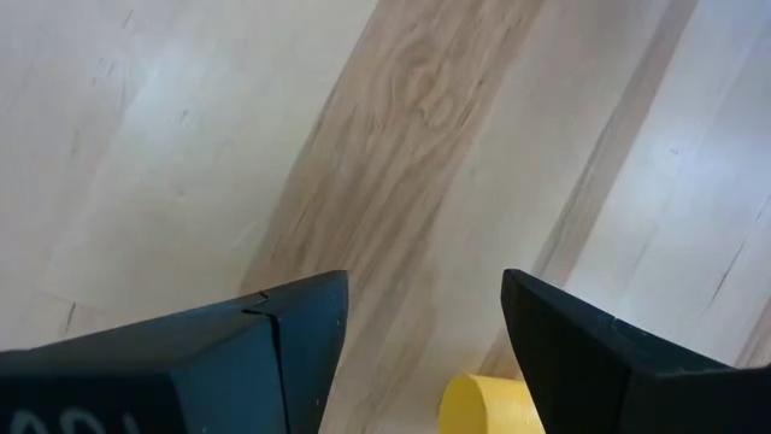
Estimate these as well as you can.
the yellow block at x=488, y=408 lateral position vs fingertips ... right: 0.019m
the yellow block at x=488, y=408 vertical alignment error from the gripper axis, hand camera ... down: 0.037m
